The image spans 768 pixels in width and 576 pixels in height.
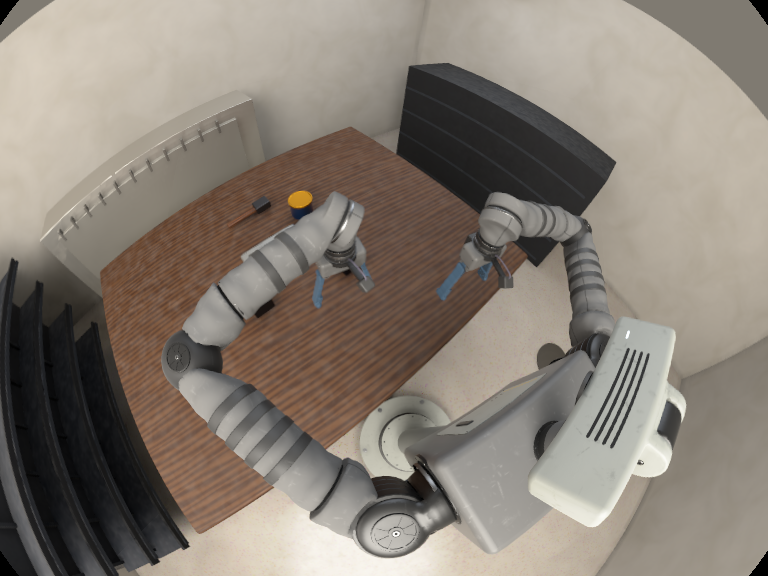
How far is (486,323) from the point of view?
1.83 metres

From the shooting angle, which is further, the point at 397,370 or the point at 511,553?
the point at 511,553

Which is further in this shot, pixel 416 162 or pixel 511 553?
pixel 416 162

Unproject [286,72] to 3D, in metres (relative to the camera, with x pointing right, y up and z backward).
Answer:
(-0.747, 1.652, -1.614)

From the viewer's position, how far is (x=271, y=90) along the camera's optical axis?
1659 mm

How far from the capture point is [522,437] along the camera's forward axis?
30.5cm

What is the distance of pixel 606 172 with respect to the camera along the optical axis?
132.1 centimetres

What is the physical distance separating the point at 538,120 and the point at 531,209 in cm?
167.4

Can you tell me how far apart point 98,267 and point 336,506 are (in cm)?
190.1

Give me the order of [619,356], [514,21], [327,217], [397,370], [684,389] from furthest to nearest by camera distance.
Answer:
1. [684,389]
2. [514,21]
3. [397,370]
4. [327,217]
5. [619,356]

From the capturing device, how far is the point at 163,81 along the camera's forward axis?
3.347 ft

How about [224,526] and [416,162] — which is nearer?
[224,526]

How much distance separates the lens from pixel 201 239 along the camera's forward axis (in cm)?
104.2

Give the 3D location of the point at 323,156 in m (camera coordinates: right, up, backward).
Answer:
(-0.324, 0.705, -1.367)

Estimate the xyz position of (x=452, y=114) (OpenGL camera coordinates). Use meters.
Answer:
(0.536, 1.358, -1.861)

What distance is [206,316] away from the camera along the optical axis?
33.1 cm

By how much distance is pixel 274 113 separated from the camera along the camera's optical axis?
1842 millimetres

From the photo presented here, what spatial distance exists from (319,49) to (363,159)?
1.29 meters

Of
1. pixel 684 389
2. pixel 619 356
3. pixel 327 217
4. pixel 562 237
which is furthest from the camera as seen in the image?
pixel 684 389

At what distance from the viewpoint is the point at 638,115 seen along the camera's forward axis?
1130 mm

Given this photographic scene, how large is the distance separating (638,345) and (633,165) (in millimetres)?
2267

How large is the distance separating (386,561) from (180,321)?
161.8 cm

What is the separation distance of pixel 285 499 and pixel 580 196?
2.59m
